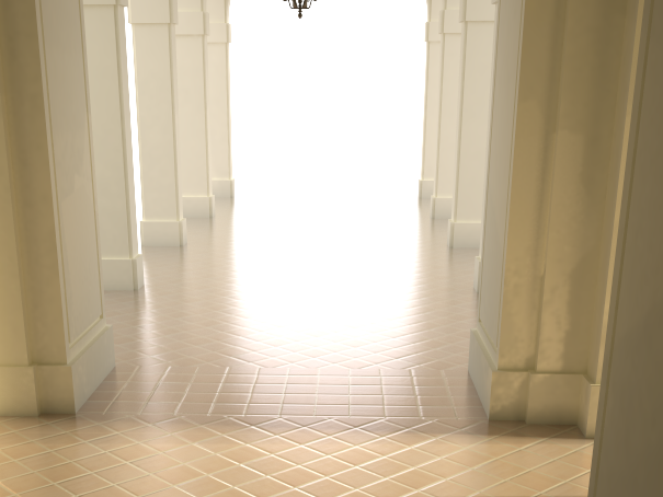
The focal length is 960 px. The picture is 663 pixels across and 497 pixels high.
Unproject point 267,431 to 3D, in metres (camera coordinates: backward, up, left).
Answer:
(-7.61, -1.46, 0.51)

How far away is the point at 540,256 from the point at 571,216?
39 cm

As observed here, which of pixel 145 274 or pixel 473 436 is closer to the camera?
pixel 473 436

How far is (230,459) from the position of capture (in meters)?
7.01

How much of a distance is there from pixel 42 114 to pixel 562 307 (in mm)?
4331

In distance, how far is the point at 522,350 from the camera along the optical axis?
25.9 ft

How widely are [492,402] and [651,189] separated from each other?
4.04 metres

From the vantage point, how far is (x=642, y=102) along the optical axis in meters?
4.39

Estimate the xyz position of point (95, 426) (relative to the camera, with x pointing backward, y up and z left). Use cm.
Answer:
(-769, -144, 193)

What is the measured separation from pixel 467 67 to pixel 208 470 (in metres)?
11.1

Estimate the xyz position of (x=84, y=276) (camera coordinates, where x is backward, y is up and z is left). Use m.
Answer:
(-8.66, -0.25, 2.21)

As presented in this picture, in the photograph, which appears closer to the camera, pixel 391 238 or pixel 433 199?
pixel 391 238

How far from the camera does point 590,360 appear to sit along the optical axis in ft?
25.4

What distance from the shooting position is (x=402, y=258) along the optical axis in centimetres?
1576

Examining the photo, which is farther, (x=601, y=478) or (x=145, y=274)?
(x=145, y=274)

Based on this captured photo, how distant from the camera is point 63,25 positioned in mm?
8271

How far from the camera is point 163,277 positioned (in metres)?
14.1

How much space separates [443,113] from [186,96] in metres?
5.20

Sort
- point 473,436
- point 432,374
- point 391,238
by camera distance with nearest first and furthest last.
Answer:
point 473,436
point 432,374
point 391,238

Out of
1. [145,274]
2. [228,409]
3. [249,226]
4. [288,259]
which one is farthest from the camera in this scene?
[249,226]

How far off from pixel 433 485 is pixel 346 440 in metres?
1.06

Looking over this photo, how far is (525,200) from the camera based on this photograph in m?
7.72

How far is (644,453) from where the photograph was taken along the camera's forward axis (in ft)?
13.1
